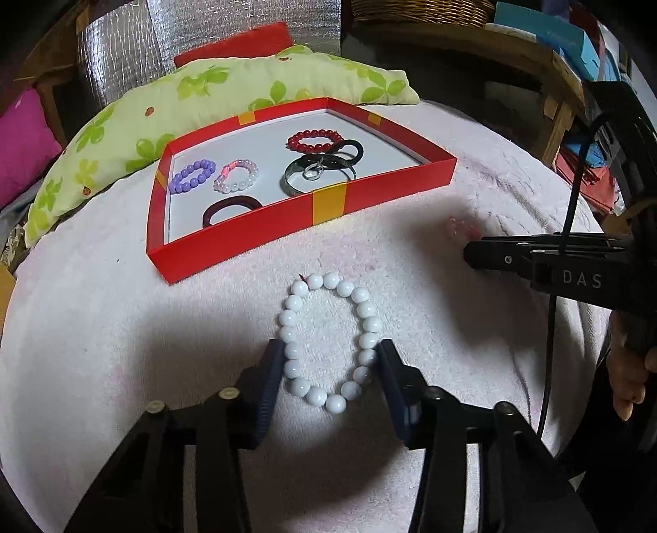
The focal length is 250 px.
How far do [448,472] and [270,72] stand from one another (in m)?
0.51

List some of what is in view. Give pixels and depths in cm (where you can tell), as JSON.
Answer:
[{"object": "red box", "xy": [311, 209], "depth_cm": 16.4}, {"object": "metal bangle", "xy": [316, 174]}, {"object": "white bead bracelet", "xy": [287, 317]}, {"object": "basket", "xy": [423, 10]}, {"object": "green floral pillow", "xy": [230, 90], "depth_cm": 30.5}]

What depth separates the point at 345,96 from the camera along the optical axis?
1.245ft

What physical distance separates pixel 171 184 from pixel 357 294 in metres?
0.23

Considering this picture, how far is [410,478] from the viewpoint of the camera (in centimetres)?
8.7

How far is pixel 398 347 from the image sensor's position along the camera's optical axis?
12.5 cm

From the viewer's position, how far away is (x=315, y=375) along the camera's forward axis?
0.12 metres

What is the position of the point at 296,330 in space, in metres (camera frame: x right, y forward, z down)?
(-0.017, 0.132, 0.026)

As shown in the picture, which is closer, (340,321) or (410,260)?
(340,321)

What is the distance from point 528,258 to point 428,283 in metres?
0.07

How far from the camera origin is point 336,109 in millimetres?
330

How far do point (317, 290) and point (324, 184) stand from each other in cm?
10.6

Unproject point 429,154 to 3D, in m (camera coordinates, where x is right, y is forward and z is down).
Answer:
(0.105, 0.223, -0.132)

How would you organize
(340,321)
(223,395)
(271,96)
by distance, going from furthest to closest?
(271,96), (340,321), (223,395)

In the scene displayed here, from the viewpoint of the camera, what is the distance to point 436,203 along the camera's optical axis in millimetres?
197

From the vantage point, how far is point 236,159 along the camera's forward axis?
9.81 inches

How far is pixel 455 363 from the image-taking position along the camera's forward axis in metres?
0.12

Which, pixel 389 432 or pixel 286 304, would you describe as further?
pixel 286 304
